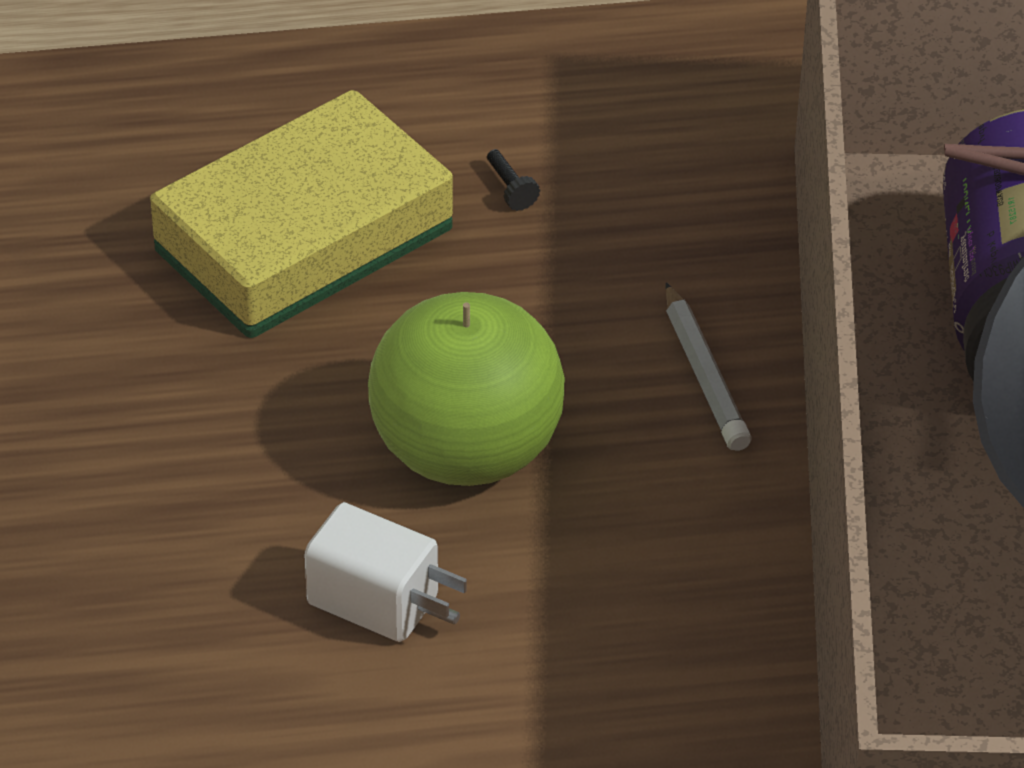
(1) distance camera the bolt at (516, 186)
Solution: 1.45 meters
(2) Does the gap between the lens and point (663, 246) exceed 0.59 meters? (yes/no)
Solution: yes
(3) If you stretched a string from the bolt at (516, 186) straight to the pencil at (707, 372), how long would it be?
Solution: 0.12 meters
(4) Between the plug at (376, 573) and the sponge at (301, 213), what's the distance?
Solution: 0.19 meters
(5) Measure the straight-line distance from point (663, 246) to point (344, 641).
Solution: 0.23 meters
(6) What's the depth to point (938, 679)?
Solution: 1.29 meters
